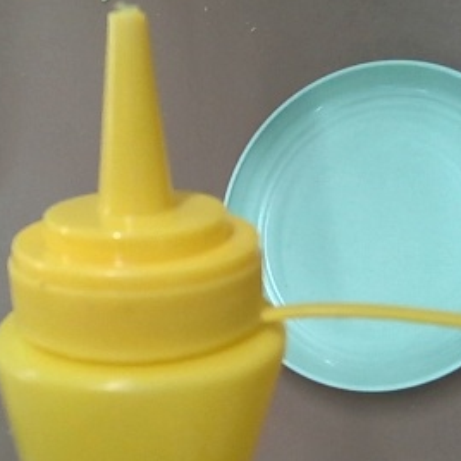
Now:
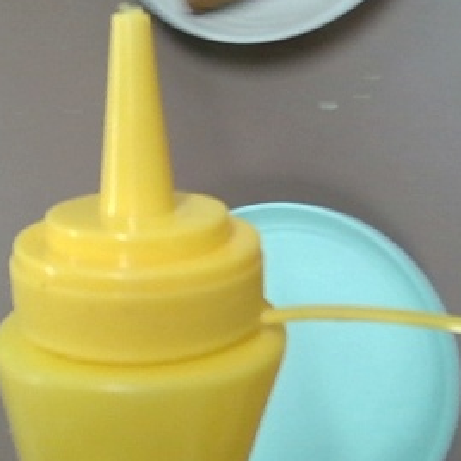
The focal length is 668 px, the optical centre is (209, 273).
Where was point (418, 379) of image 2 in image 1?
out of view
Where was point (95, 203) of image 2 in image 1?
moved
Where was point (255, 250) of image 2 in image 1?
moved
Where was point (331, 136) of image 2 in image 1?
[444, 13]
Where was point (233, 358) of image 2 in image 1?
moved
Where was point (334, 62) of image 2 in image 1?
out of view
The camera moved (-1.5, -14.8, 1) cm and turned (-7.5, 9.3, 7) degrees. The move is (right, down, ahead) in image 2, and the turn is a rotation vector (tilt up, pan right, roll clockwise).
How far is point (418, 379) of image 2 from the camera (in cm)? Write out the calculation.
In image 1: out of view, so can't triangulate
Estimated depth ≈ 37.2 cm
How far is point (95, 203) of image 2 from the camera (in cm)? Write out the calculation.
In image 1: it moved, so can't triangulate
Estimated depth ≈ 9.7 cm
